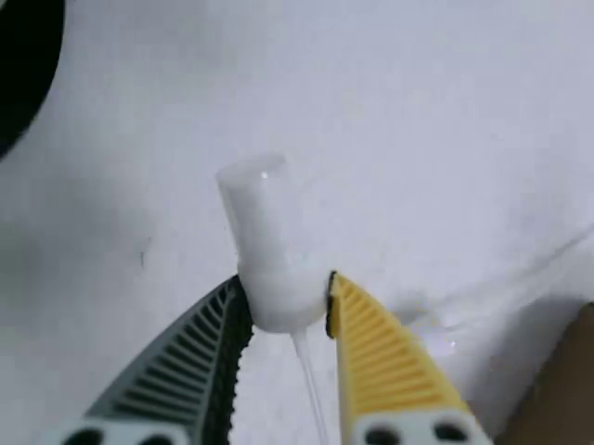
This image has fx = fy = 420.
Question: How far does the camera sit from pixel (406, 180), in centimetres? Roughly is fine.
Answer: 22

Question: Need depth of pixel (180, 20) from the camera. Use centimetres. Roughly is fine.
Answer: 20

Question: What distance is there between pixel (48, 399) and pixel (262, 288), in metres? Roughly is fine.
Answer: 0.18

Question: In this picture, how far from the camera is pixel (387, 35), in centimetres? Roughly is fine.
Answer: 21

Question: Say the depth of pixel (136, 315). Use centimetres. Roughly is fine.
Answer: 22

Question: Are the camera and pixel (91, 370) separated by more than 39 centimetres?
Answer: no

